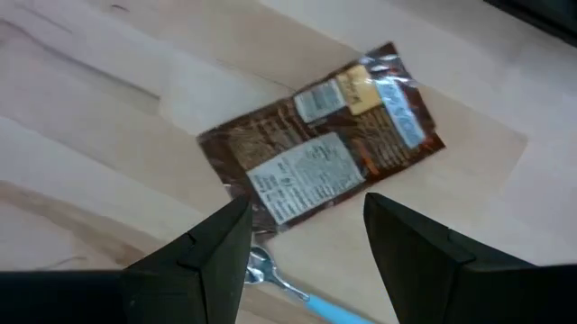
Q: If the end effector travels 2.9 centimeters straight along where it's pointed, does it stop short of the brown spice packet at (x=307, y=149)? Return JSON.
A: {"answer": true}
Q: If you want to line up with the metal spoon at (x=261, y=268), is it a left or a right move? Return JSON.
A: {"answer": "left"}
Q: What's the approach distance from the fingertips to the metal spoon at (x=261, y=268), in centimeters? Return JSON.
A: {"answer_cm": 6.4}
